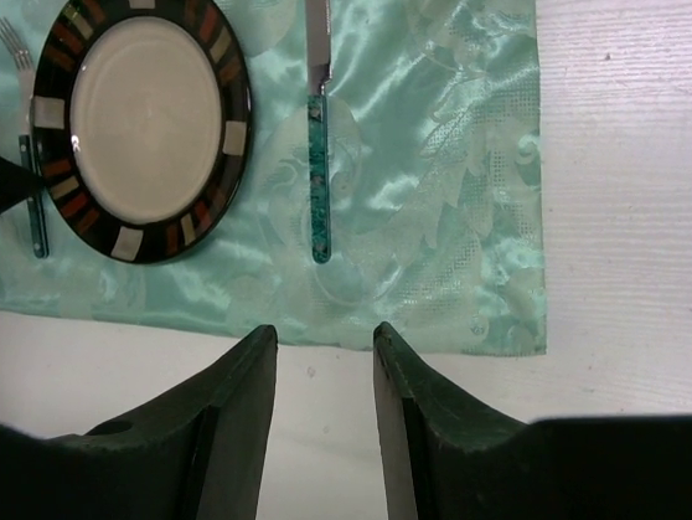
distance from the surface at (x=516, y=441) to the surface at (x=13, y=325)? Report lengths in meters. Tell me briefly. Answer: Close to 0.593 meters.
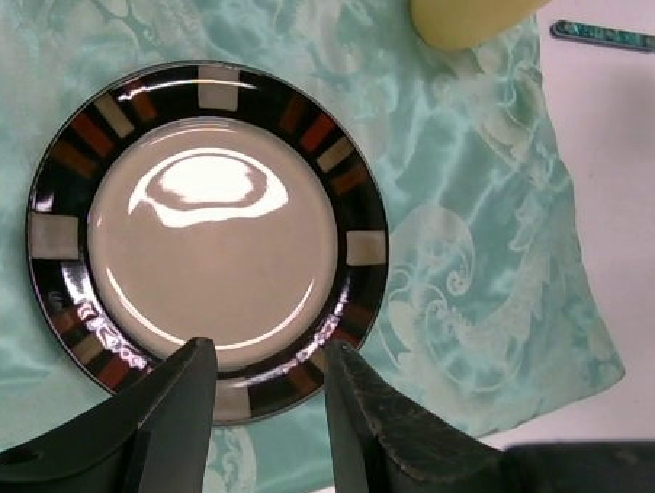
distance from the surface at (x=430, y=272) to the surface at (x=536, y=239)? Report lengths in meters. Tell me briefly. Answer: Close to 0.100 meters.
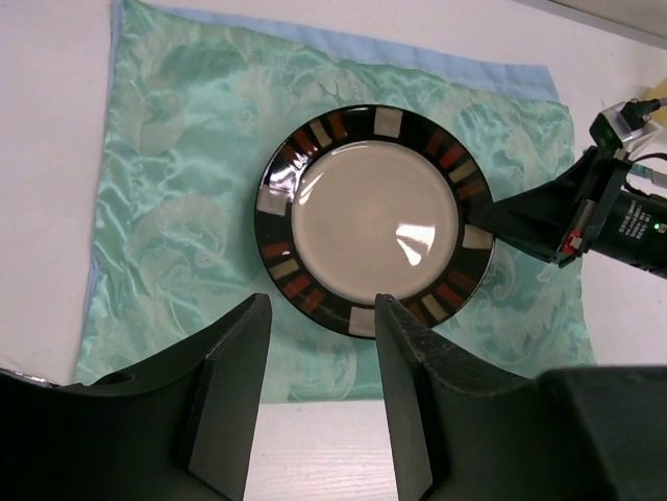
distance from the surface at (x=315, y=416) to the surface at (x=109, y=132)? Report lengths in meters. Tell me briefly. Answer: Close to 0.334 meters.
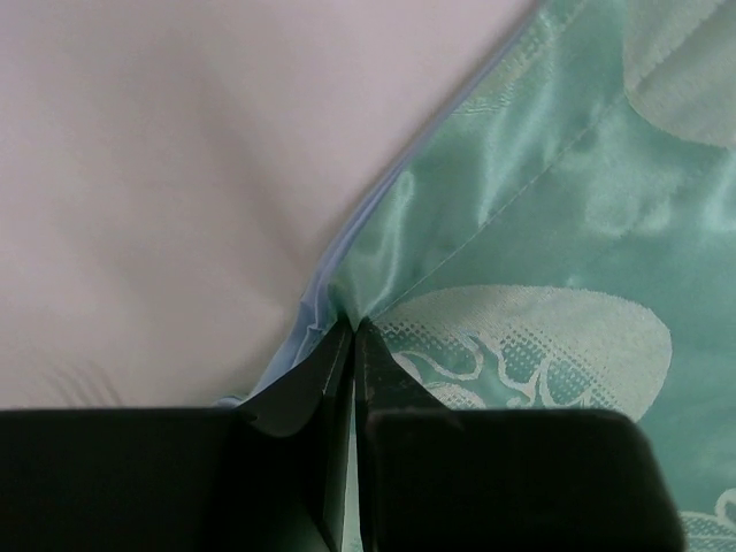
distance from the surface at (x=467, y=392) to the surface at (x=144, y=94)? Report lengths in meters. Tell me briefly. Answer: Close to 0.135 meters.
